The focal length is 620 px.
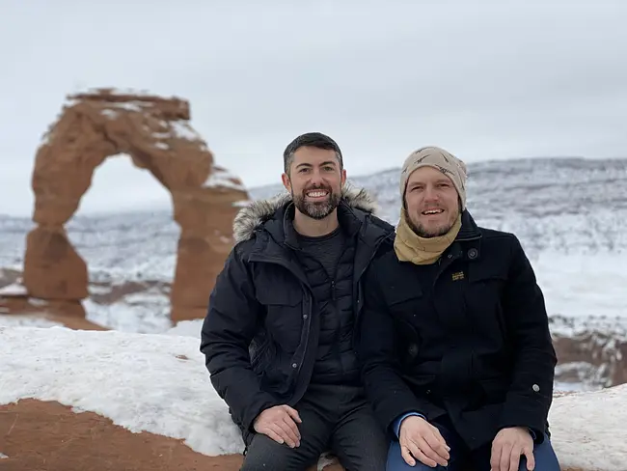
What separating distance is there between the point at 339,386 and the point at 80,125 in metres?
14.7

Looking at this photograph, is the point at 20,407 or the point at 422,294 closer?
the point at 422,294

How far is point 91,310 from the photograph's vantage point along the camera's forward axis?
22562mm

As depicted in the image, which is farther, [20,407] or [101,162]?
[101,162]

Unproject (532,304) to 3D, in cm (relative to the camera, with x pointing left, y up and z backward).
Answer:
(-90, -28, -257)

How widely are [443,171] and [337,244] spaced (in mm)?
682

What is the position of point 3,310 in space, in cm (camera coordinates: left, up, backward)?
(785, -189, -1580)

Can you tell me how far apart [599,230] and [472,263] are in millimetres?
28281

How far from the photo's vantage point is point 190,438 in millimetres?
3072

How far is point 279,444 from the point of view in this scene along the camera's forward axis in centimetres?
260

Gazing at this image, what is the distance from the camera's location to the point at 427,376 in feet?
8.51

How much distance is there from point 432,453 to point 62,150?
15.5 metres

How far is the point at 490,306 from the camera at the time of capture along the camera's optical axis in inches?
100.0

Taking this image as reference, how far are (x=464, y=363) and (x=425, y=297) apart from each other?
304mm

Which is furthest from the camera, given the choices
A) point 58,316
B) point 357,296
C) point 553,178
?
point 553,178

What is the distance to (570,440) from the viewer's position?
10.3 ft

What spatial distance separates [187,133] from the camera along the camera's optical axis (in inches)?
625

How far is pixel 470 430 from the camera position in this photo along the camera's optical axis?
2.47m

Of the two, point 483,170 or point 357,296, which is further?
point 483,170

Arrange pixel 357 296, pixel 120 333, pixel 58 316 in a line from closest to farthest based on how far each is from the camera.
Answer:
pixel 357 296, pixel 120 333, pixel 58 316

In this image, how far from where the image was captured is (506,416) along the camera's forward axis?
242 cm

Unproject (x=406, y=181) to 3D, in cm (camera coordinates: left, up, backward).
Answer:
(-39, 23, -264)

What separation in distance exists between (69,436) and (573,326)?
14.5 m
